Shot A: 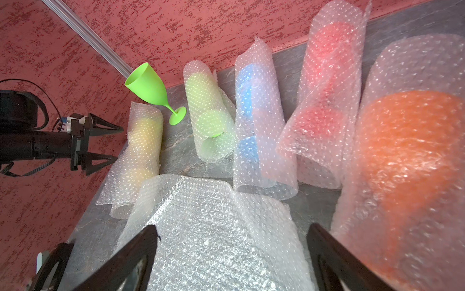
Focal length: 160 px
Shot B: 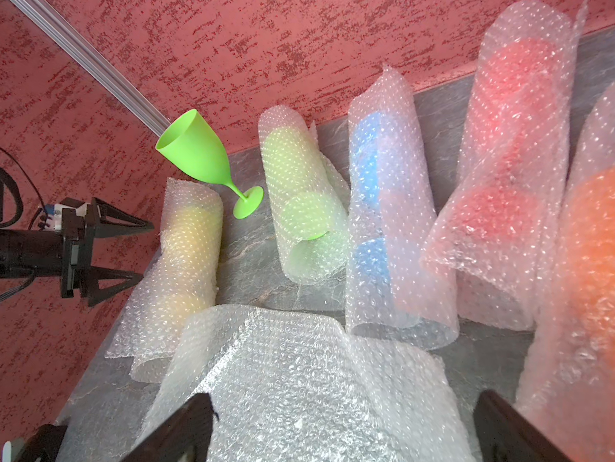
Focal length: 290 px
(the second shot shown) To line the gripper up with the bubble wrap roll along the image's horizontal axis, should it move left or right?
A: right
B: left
B

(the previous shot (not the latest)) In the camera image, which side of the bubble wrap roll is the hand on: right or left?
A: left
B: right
B

